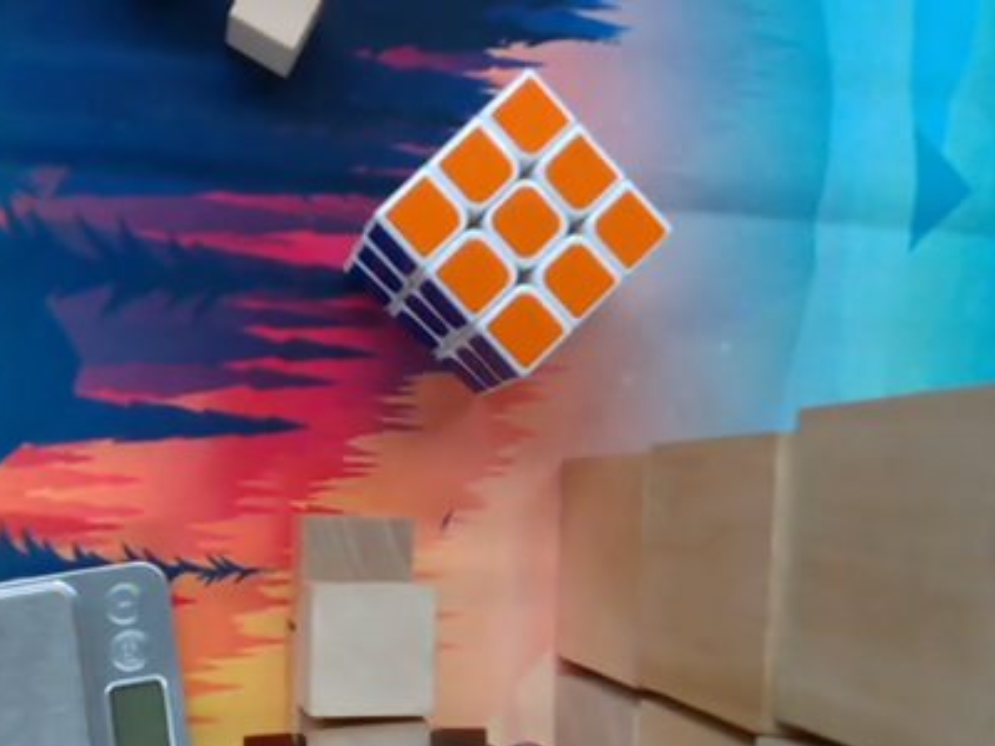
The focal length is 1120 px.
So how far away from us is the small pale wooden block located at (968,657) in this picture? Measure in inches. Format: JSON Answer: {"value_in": 6.5}
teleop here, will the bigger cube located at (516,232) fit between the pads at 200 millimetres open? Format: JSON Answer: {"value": true}
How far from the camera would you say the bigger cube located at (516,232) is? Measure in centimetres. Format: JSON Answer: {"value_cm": 27.8}
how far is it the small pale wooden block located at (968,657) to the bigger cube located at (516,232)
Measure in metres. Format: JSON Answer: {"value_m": 0.150}
